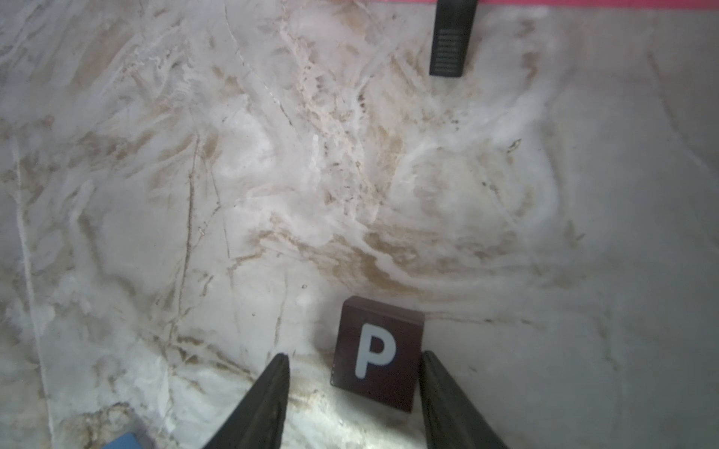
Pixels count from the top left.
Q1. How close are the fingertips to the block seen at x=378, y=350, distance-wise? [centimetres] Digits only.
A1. 1.4

